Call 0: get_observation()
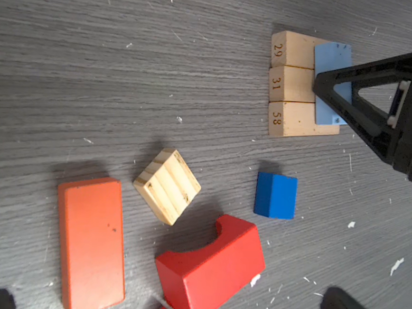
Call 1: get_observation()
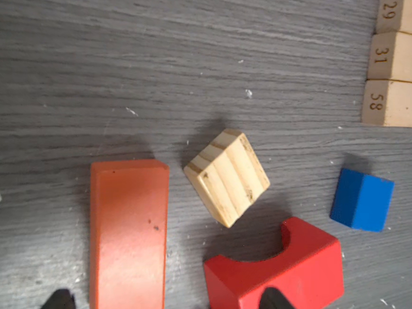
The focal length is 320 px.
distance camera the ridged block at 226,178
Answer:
That's 14.1 centimetres.
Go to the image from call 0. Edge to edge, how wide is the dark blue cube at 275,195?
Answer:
3.2 centimetres wide.
